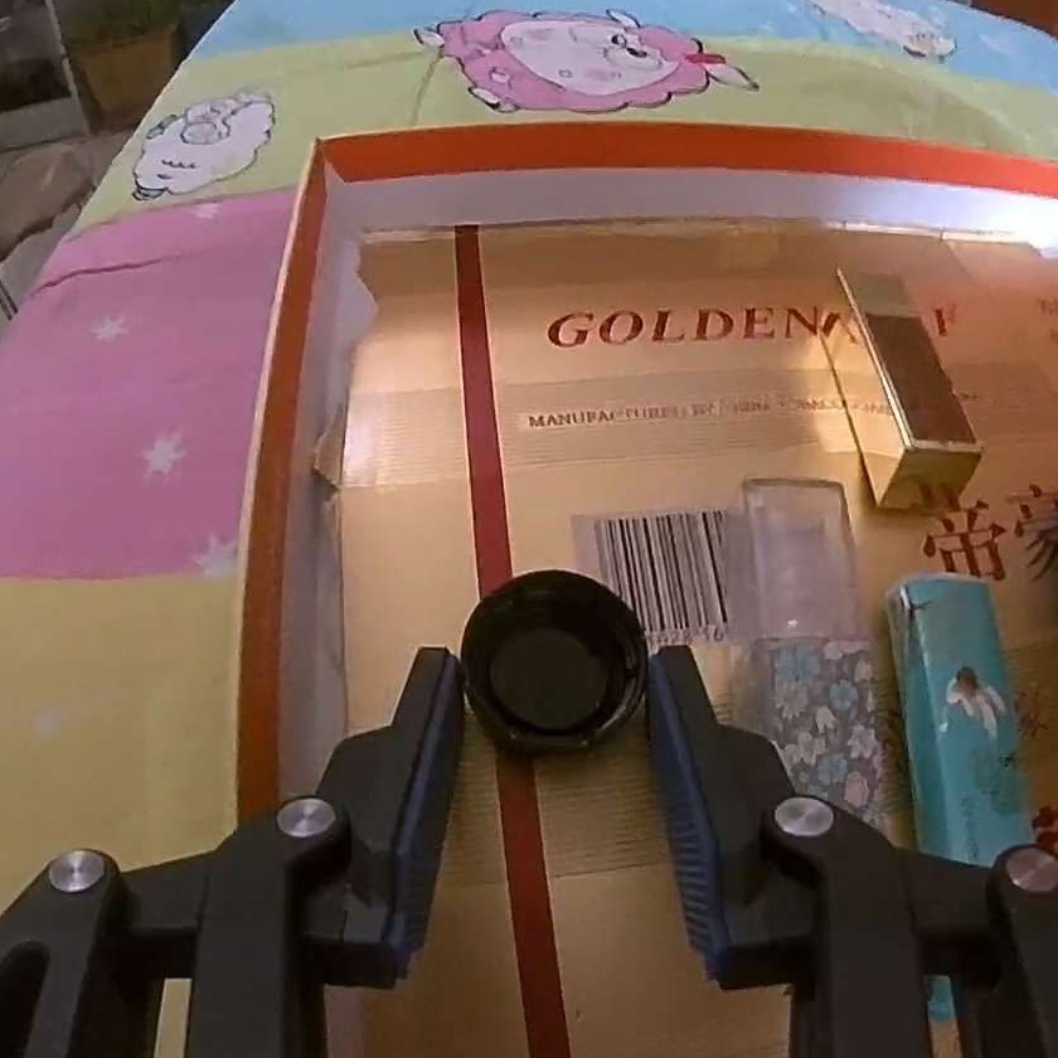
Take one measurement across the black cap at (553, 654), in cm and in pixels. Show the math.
True size: about 2.9 cm
Opposite edges: (544, 569), (564, 750)
Size in pixels = sqrt((564 - 544)^2 + (750 - 569)^2) = 182 px
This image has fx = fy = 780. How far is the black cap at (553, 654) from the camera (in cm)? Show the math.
Distance from the camera = focal length * true size / size in pixels = 780 * 2.9 / 182 = 12.4 cm
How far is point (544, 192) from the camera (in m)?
0.195
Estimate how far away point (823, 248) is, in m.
0.204
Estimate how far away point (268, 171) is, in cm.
22.2
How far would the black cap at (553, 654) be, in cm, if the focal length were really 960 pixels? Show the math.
Distance from the camera = focal length * true size / size in pixels = 960 * 2.9 / 182 = 15.3 cm
